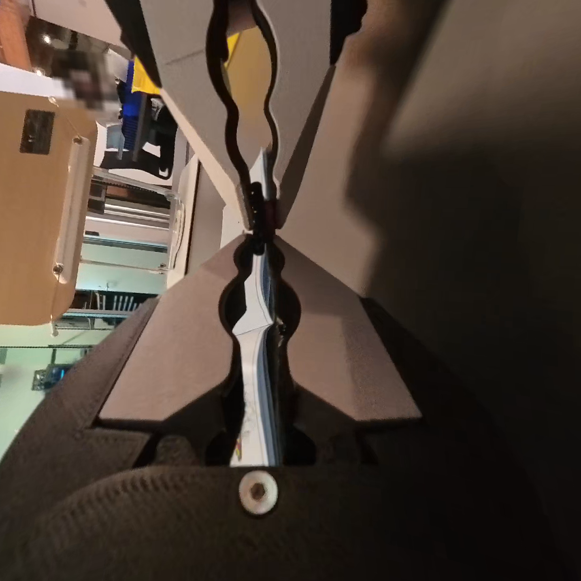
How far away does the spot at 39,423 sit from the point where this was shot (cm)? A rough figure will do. 6
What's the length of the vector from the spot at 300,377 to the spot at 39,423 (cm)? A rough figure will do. 5
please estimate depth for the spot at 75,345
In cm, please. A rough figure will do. 468
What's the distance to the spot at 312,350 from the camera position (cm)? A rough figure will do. 8
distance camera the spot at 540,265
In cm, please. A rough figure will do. 9
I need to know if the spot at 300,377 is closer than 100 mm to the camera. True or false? true
